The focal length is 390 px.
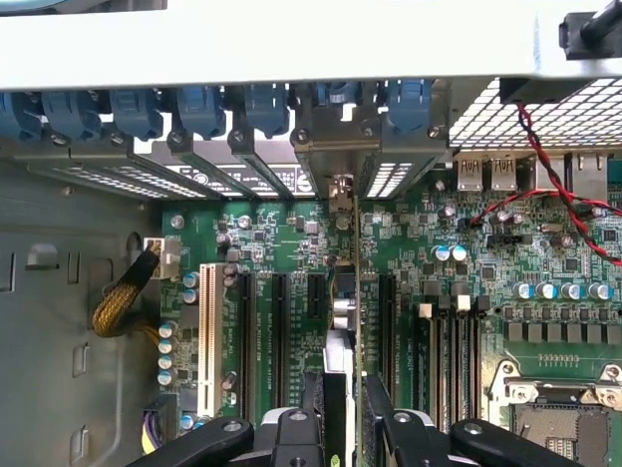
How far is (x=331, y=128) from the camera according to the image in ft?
0.406

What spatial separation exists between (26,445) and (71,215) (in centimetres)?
9.1

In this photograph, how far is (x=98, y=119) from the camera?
0.124m

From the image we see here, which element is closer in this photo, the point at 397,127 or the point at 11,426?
the point at 397,127

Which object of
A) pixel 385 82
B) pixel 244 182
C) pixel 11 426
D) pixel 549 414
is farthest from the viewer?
pixel 549 414

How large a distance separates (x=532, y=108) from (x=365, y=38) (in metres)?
0.090

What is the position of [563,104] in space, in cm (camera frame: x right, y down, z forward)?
(8.8, -4.5, 13.6)

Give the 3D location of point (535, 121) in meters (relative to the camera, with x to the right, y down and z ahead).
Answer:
(0.088, -0.044, 0.152)

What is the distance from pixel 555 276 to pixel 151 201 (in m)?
0.239

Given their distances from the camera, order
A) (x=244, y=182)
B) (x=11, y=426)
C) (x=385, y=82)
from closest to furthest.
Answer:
(x=385, y=82)
(x=11, y=426)
(x=244, y=182)

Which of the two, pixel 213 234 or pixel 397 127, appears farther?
pixel 213 234

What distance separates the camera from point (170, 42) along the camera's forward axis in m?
0.084

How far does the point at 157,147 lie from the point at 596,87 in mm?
144

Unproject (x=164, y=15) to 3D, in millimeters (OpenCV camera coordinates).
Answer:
(-31, -47, 84)

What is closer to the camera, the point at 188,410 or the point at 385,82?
the point at 385,82

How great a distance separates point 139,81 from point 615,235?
24.9 centimetres

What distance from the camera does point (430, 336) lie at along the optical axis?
21.4 cm

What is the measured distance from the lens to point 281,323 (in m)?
0.228

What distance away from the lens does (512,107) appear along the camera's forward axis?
5.42 inches

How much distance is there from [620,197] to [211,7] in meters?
0.239

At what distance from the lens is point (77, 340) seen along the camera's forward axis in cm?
17.4

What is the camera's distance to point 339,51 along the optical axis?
81mm

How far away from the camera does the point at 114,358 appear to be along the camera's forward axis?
0.201m
